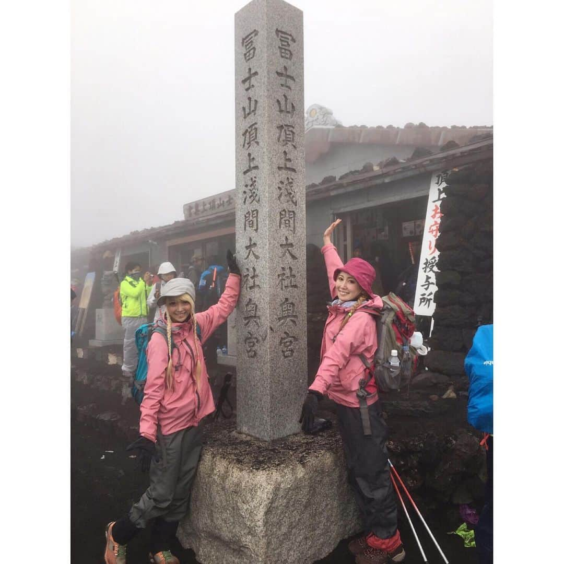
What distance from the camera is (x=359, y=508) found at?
9.21 ft

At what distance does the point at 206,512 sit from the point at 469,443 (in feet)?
7.06

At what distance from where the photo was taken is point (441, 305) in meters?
4.91

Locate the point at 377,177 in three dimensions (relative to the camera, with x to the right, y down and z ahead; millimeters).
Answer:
(1191, -1302, 5305)

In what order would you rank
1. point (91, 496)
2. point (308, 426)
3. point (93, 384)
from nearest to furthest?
1. point (308, 426)
2. point (91, 496)
3. point (93, 384)

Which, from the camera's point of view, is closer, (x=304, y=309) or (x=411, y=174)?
(x=304, y=309)

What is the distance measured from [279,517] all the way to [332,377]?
885mm

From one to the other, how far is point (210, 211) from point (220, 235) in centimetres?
81

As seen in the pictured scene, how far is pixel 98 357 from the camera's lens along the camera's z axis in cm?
696

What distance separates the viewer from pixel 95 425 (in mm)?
5465

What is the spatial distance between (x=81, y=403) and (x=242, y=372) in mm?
4030

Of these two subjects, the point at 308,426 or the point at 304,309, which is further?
the point at 304,309

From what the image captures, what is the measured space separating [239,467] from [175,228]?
5056 millimetres

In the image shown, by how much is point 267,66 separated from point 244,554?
3.16m

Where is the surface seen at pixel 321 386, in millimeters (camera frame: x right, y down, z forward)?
(226, 594, 2406)

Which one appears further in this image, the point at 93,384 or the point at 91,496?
the point at 93,384

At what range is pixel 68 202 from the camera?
215cm

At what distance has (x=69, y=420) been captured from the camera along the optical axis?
7.02 ft

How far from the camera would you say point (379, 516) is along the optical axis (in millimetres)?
2619

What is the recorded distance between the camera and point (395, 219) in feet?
19.1

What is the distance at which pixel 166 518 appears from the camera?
267cm

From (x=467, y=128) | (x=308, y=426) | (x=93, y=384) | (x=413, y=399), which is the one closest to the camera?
(x=308, y=426)

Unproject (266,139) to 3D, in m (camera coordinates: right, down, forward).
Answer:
(-0.11, -0.99, 2.95)
